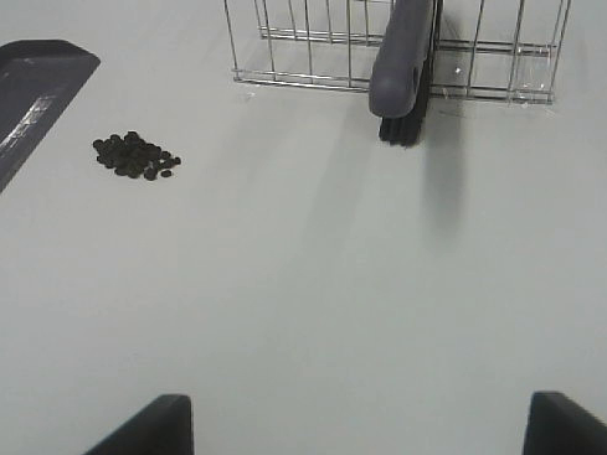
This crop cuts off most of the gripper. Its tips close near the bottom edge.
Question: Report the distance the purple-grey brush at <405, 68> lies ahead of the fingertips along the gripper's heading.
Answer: 278 mm

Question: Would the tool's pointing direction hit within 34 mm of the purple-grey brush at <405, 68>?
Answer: no

